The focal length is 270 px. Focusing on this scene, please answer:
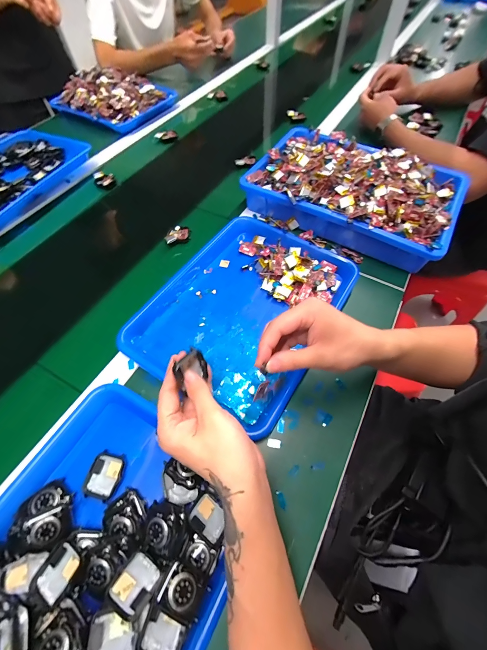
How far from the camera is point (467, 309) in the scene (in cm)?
89.4

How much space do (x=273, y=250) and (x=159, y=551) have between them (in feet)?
1.38

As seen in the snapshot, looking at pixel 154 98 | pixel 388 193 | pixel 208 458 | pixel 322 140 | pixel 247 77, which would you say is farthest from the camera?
pixel 247 77

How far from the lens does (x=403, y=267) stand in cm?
45.7

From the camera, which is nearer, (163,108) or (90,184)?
(90,184)

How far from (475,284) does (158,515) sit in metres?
1.02

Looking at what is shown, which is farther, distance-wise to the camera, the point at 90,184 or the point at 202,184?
the point at 202,184

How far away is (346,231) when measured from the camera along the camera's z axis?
472 mm

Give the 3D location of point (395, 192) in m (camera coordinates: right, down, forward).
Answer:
(0.249, -0.217, 0.437)

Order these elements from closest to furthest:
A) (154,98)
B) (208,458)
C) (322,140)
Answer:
1. (208,458)
2. (322,140)
3. (154,98)

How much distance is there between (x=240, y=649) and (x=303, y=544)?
9.9 cm

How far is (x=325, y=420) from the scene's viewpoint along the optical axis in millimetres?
347

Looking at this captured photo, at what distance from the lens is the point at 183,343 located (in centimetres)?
39.4

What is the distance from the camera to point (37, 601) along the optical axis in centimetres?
23.8

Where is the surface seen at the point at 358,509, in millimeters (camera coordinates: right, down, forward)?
(162, 259, 377)

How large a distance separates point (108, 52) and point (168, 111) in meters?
0.34

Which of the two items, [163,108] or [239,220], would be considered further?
[163,108]

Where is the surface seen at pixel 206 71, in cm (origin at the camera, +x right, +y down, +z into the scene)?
(-13.7, -93.0, 98.3)

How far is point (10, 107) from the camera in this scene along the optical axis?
90.8 centimetres

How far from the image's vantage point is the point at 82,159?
0.62 meters

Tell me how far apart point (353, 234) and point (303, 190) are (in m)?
0.12

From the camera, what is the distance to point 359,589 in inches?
13.72

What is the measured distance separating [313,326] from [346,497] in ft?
0.98
